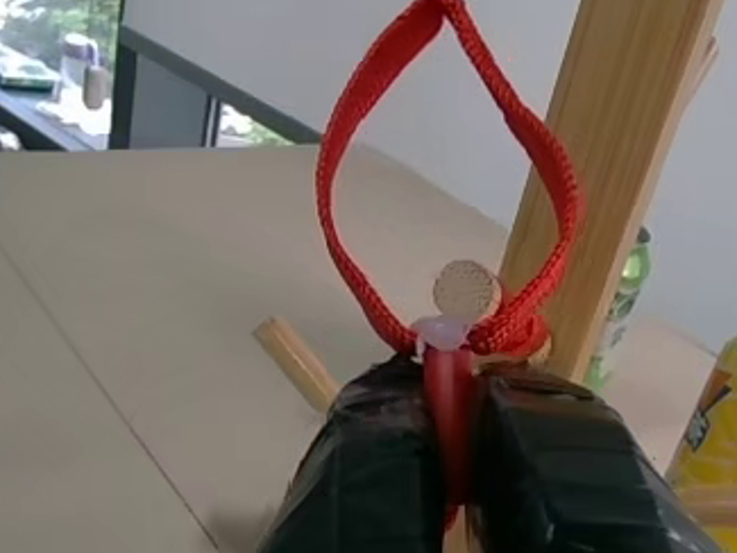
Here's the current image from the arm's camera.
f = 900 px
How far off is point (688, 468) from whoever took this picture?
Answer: 39.5 cm
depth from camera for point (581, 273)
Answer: 16.8 cm
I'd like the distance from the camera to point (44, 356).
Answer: 42.3 cm
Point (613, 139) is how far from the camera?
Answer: 16.4 cm
